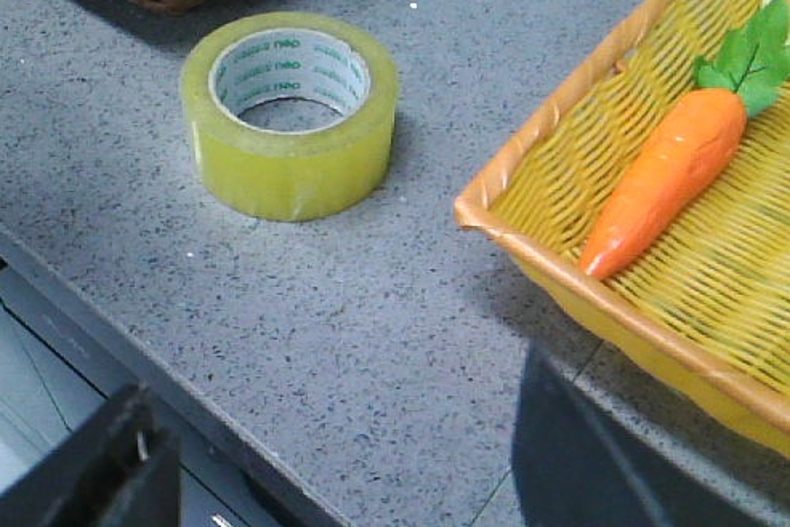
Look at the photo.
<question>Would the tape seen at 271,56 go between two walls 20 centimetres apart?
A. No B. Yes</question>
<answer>B</answer>
